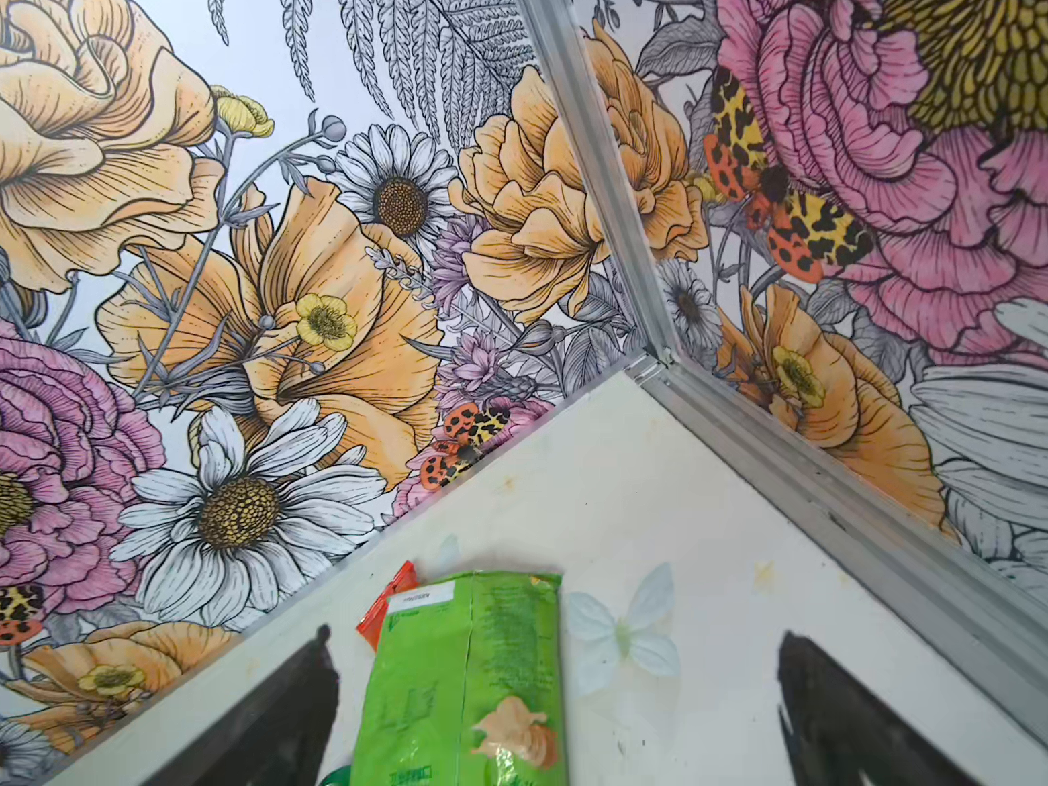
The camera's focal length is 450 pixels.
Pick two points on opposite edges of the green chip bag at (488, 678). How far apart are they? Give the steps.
Real size: about 16.1 cm
Edges: (370, 678), (560, 678)
Size in the image = 560 - 370 = 190 px
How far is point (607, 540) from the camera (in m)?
0.450
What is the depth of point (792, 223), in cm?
32.8
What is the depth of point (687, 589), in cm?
38.4
